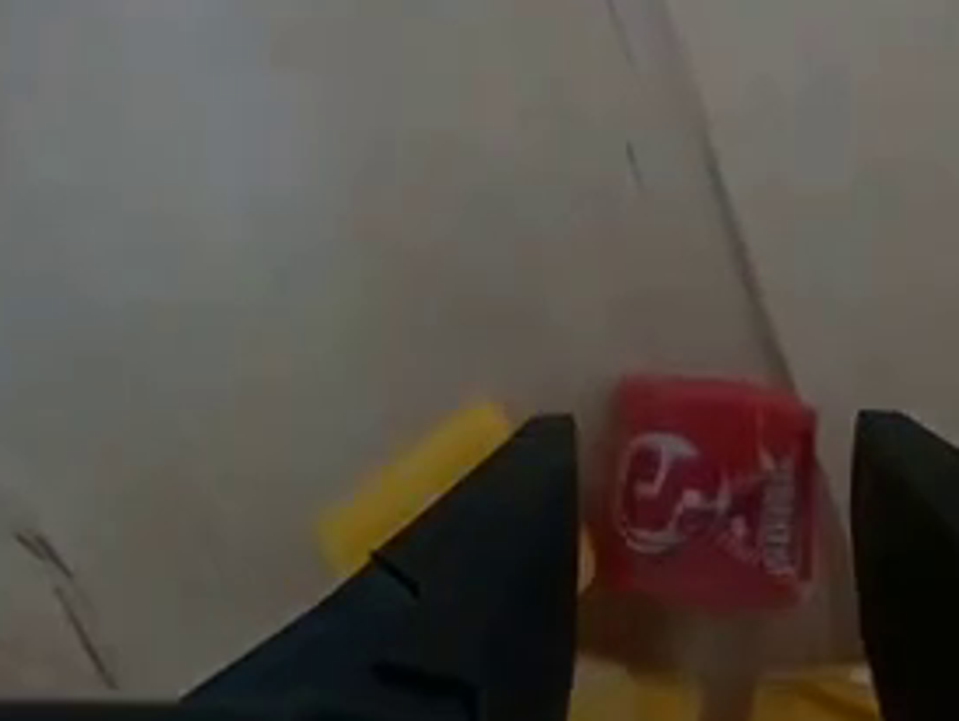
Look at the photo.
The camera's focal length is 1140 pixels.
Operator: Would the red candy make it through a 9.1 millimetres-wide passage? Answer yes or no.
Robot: no
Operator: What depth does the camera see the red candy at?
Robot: roughly 111 millimetres
